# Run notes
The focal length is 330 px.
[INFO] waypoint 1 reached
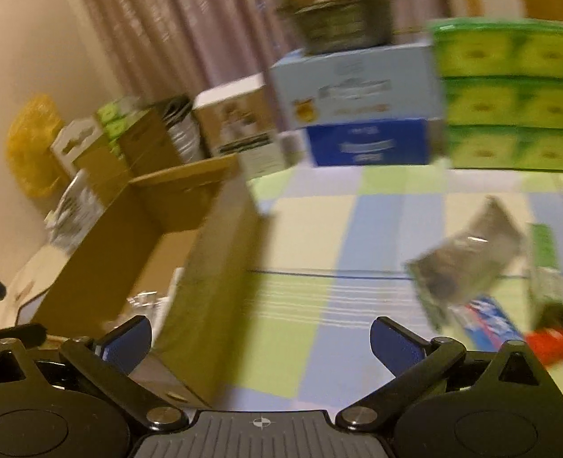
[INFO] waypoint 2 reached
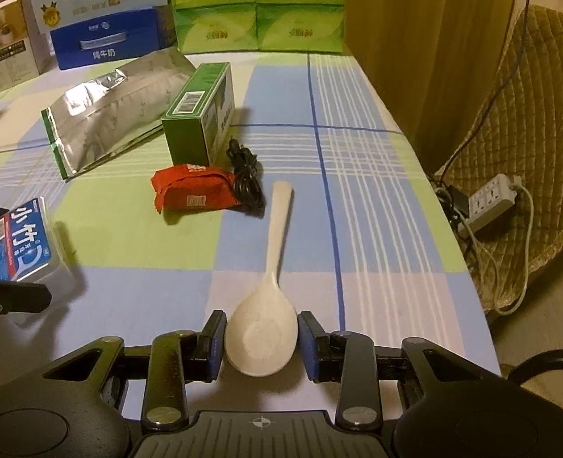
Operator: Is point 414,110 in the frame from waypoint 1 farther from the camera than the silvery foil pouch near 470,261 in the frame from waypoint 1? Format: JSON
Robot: {"value": true}
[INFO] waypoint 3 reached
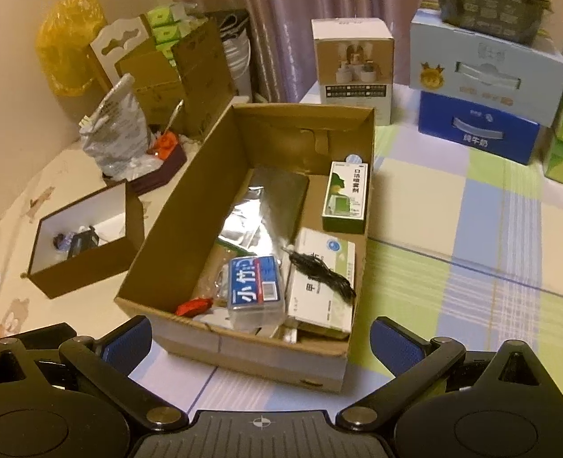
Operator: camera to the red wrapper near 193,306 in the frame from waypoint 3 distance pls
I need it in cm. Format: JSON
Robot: {"value_cm": 38.1}
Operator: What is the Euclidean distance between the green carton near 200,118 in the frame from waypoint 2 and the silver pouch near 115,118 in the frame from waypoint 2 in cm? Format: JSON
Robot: {"value_cm": 11.6}
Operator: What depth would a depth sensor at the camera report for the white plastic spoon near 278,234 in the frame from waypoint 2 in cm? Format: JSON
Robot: {"value_cm": 21.6}
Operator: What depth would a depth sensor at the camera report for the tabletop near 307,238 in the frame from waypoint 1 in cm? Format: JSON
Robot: {"value_cm": 50.6}
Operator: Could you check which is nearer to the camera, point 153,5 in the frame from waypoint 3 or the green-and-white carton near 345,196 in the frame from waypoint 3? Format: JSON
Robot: {"value": "green-and-white carton near 345,196 in the frame from waypoint 3"}
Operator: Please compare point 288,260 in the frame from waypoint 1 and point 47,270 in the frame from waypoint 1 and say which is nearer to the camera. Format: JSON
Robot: {"value": "point 288,260 in the frame from waypoint 1"}
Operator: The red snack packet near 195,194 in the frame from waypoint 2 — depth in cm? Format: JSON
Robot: {"value_cm": 23.0}
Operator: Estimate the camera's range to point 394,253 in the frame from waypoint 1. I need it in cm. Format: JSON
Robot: {"value_cm": 43.6}
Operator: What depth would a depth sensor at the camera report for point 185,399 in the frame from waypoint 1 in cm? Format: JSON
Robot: {"value_cm": 31.7}
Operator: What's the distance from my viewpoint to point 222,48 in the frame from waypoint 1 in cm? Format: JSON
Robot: {"value_cm": 154.8}
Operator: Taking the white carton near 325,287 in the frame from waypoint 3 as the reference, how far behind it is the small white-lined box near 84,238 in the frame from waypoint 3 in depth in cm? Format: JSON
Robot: {"value_cm": 50.5}
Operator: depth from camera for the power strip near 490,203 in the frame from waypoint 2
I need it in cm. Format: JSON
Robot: {"value_cm": 59.0}
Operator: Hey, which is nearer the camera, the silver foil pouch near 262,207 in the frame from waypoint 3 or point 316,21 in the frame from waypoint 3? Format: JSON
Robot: {"value": "silver foil pouch near 262,207 in the frame from waypoint 3"}
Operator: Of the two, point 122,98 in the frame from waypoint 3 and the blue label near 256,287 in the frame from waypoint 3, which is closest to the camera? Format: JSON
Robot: {"value": "blue label near 256,287 in the frame from waypoint 3"}
